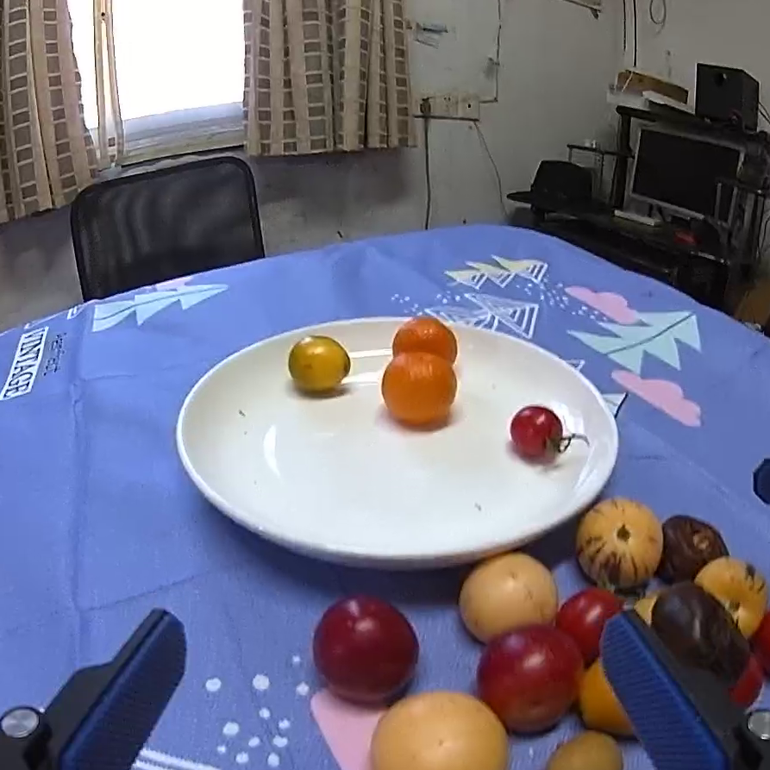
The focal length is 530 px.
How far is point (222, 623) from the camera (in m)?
0.22
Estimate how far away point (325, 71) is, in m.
1.02
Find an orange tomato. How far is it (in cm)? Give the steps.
Location: (417, 384)
Opposite edges: (419, 352), (419, 427)
Size in the image = 427 - 352 = 75 px
Physical size: about 4.5 cm
Depth = focal length * physical size / size in the image = 530 * 4.5 / 75 = 31.8 cm
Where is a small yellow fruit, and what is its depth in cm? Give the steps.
Location: (316, 365)
Opposite edges: (288, 365), (350, 365)
Size in the image = 350 - 288 = 62 px
Physical size: about 4.2 cm
Depth = focal length * physical size / size in the image = 530 * 4.2 / 62 = 35.9 cm
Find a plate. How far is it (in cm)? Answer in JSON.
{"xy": [327, 478], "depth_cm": 29.3}
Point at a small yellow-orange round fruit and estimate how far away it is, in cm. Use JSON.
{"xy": [436, 746], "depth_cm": 14.8}
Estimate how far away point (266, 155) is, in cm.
112.1
